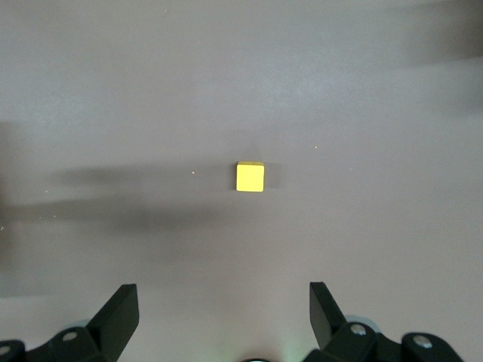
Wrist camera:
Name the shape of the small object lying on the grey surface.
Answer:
A cube
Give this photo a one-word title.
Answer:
Solitude
Find the distance between the block seen at 249,177 and the camera. (in millimeters) Number only.
Answer:
534
tell me up or down in the wrist image to point at the block seen at 249,177
Answer:
up
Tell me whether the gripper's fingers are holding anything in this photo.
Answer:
No, the gripper's fingers aren't holding anything.
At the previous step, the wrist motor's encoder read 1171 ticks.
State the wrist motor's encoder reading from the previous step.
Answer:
The wrist motor's encoder read 1171 ticks.
is the block seen at 249,177 on the gripper's right side
(yes/no)
Answer:
Yes.
